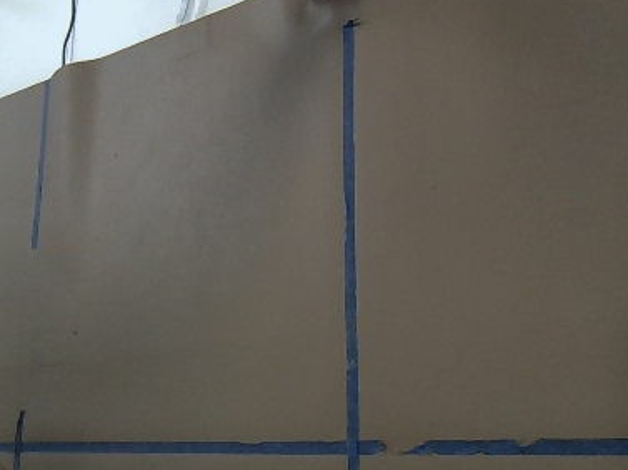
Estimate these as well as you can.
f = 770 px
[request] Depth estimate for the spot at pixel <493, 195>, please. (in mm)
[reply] 533 mm.
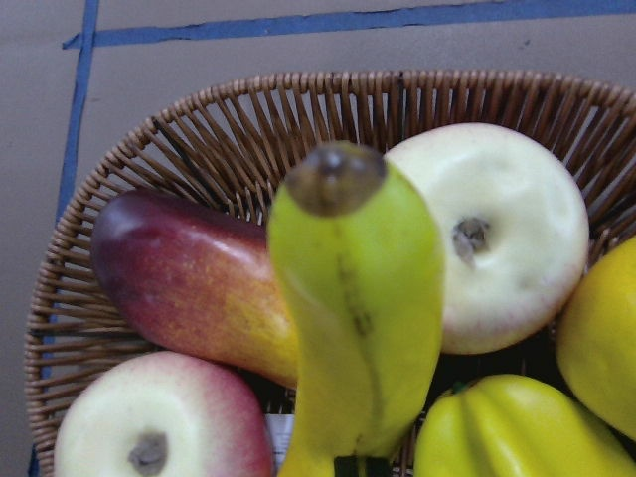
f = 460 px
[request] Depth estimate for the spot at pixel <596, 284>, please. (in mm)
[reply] 137 mm.
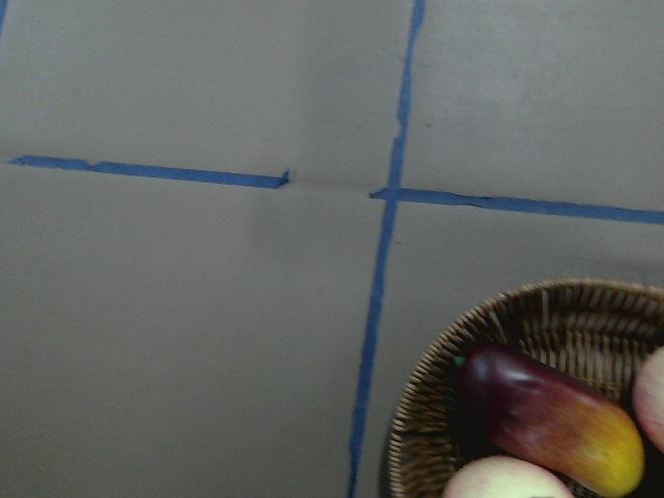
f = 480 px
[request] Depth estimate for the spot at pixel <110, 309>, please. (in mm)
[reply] 400 mm.
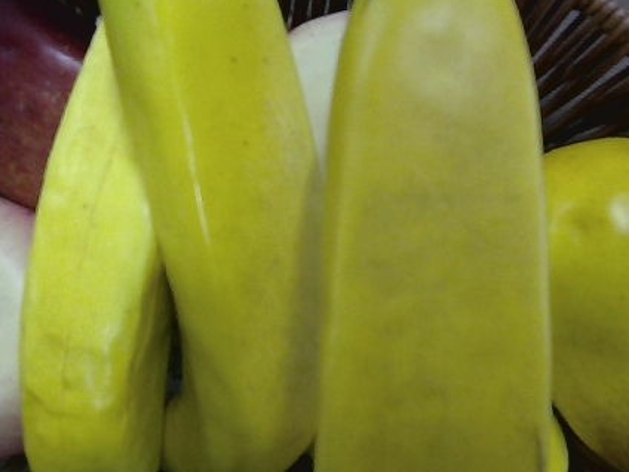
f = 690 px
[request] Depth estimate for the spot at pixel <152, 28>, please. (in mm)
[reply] 136 mm.
